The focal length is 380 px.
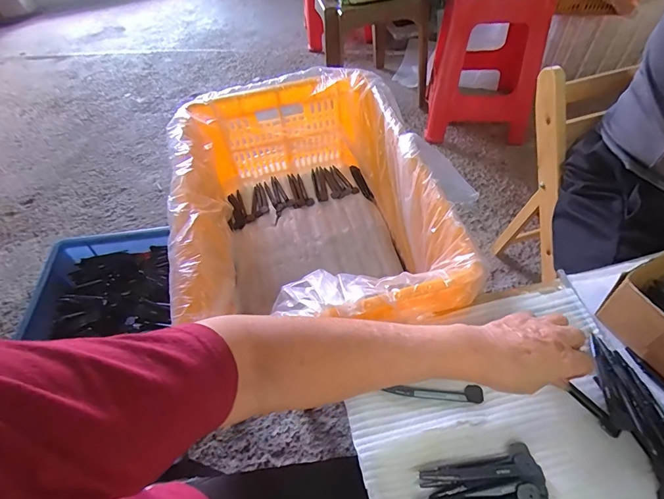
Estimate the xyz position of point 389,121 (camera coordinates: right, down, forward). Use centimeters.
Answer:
(8.8, -19.7, 58.3)

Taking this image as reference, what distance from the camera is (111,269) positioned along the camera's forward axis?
0.70 metres

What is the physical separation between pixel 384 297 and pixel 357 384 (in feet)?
0.40

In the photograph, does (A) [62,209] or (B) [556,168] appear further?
(A) [62,209]

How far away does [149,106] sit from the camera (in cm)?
155.2

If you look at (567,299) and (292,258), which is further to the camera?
(292,258)

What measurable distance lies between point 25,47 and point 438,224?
1.84 m

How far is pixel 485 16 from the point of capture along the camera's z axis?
1.04m

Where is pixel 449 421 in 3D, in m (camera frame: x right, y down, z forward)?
(0.109, 0.159, 0.352)

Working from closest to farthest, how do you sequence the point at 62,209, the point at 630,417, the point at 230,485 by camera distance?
the point at 630,417 → the point at 230,485 → the point at 62,209

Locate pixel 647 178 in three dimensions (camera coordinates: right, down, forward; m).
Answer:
(0.486, -0.109, 0.584)

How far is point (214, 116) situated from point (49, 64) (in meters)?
1.40

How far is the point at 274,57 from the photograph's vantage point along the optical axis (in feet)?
5.54

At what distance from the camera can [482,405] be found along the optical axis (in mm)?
364

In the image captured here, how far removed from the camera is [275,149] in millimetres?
755

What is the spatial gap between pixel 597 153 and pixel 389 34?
118.2 centimetres

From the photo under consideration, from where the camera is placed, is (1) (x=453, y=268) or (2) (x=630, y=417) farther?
(1) (x=453, y=268)

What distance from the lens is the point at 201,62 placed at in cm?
165.7

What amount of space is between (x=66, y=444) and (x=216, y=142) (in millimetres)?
584

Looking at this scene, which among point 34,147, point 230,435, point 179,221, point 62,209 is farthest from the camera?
point 34,147

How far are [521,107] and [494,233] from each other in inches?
17.42

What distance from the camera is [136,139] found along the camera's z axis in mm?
1446

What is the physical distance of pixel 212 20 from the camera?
189.6 centimetres
